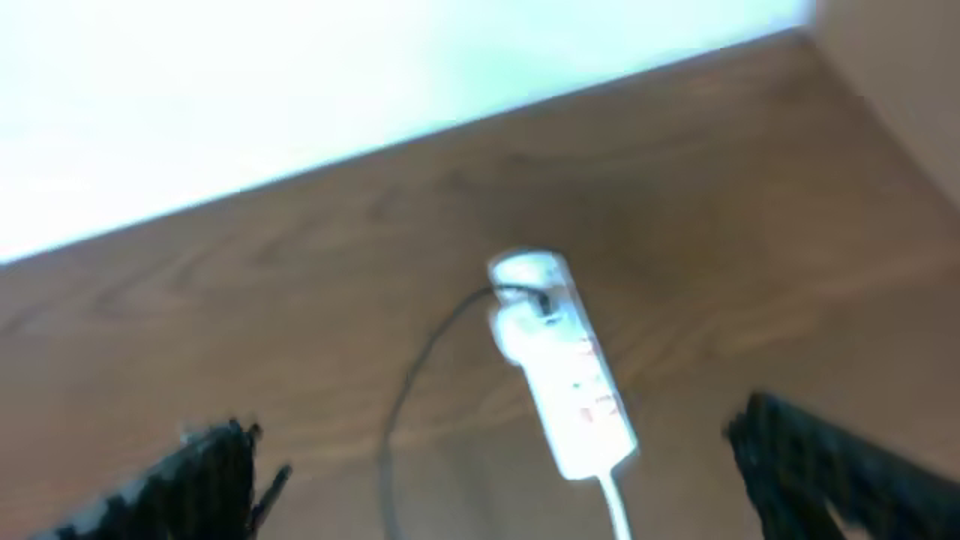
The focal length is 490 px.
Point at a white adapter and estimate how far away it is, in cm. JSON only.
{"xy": [548, 344], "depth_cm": 41.3}
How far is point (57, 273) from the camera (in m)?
0.582
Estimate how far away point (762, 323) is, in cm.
45.2
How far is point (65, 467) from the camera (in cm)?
47.5
